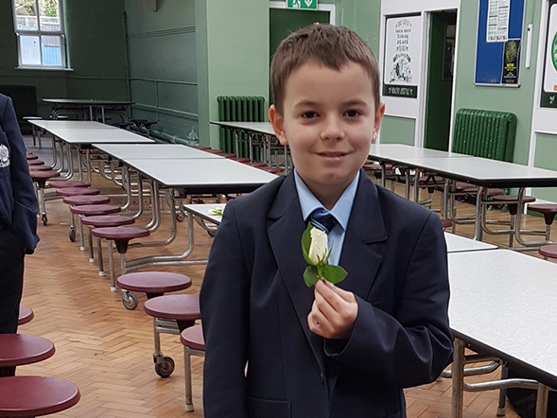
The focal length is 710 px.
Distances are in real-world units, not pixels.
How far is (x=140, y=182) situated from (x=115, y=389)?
2.55 metres

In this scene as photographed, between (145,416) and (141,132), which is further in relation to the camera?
(141,132)

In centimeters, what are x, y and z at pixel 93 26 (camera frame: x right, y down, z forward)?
(-406, -400, 1585)

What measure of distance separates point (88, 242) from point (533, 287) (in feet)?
15.3

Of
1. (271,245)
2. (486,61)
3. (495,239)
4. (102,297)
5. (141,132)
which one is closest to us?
(271,245)

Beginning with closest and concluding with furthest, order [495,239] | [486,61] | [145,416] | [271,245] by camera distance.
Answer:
[271,245] → [145,416] → [495,239] → [486,61]

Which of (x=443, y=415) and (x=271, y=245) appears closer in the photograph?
(x=271, y=245)

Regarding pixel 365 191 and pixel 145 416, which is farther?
pixel 145 416

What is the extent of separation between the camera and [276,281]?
3.56ft

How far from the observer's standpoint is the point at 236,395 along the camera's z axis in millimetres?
1105

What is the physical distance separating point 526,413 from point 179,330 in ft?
4.90

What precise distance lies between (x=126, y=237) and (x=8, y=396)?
2654 millimetres

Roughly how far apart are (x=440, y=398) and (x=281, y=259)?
7.75ft

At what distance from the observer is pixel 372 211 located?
1.11 m

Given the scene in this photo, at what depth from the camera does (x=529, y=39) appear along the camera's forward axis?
7.46 m

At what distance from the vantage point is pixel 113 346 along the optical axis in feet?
12.6

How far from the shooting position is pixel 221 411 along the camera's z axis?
1.10 metres

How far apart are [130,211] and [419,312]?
21.1 ft

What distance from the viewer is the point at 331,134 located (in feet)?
3.32

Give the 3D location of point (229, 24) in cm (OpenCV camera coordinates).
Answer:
(-73, -278, 1072)

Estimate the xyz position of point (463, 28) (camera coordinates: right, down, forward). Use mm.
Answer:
(2244, -2182, 8466)

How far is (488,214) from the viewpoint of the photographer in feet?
26.0

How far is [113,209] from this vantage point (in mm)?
5335
